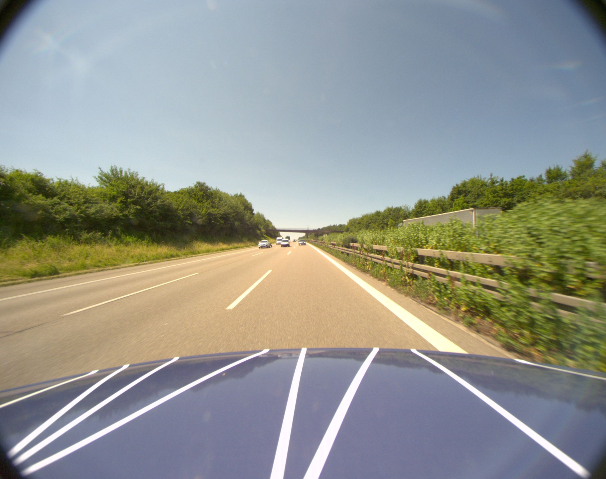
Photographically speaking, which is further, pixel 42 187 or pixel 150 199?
pixel 150 199

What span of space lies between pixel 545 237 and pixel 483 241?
4.27 ft

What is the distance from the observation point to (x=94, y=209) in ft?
67.5

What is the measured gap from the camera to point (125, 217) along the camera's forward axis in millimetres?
24088

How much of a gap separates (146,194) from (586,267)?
34907 mm

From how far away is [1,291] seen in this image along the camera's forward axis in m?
8.62

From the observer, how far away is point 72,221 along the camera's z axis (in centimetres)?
1847

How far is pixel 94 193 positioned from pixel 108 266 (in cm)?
1182

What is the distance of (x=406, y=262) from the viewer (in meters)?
6.61

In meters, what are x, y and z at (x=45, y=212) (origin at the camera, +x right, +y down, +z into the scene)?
(-20.85, -2.37, 17.16)

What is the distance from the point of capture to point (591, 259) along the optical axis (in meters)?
2.46

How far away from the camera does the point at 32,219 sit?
1558 centimetres

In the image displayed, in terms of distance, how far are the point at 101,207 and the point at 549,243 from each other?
98.7ft

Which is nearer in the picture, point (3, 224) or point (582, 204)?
point (3, 224)

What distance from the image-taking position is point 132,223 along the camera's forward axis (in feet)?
83.0

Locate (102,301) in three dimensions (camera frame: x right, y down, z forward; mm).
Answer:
(-6262, 1838, 6621)

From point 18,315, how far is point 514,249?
10.9 m

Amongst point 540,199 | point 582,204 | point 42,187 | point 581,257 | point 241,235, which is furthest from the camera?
point 241,235

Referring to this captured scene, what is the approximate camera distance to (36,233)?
15616 millimetres

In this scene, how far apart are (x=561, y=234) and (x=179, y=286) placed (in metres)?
10.1

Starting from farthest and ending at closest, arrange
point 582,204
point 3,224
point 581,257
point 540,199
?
1. point 540,199
2. point 582,204
3. point 3,224
4. point 581,257

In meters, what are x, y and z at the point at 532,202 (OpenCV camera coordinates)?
(27.78, -4.80, 25.84)

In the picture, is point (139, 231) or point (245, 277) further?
point (139, 231)
